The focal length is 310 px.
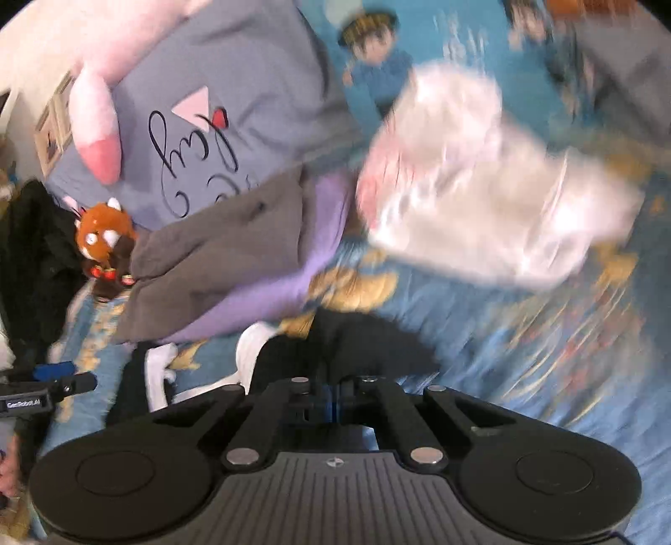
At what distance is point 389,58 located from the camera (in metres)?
0.344

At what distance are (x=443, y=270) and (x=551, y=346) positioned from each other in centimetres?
10.9

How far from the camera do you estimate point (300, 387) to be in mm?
96

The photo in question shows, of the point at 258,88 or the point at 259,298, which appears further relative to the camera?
the point at 258,88

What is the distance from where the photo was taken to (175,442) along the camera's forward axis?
5.7 centimetres

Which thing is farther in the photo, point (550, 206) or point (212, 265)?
point (212, 265)

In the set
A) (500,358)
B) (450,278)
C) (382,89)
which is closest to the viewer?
(500,358)

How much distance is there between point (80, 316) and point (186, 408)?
803 millimetres

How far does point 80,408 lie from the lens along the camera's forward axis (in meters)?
0.386

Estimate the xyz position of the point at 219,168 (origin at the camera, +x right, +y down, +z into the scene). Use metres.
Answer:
(-0.247, -0.261, 0.587)

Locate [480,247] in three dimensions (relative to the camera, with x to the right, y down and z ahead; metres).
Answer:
(0.107, -0.034, 0.214)

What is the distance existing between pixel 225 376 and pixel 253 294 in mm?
81

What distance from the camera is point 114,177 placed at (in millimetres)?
555

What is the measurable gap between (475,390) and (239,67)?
2.085 feet

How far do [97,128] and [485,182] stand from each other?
750 millimetres

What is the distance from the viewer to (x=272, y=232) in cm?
26.6

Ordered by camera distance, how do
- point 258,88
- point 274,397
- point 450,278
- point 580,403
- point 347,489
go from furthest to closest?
point 258,88, point 450,278, point 580,403, point 274,397, point 347,489

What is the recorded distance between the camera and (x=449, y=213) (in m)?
0.242

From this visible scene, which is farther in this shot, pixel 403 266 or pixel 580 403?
pixel 403 266

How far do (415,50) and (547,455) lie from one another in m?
0.465

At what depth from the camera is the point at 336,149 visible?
1.699 ft

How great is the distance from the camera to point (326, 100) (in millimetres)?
483

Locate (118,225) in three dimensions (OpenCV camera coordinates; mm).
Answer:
(-498, -153, 571)
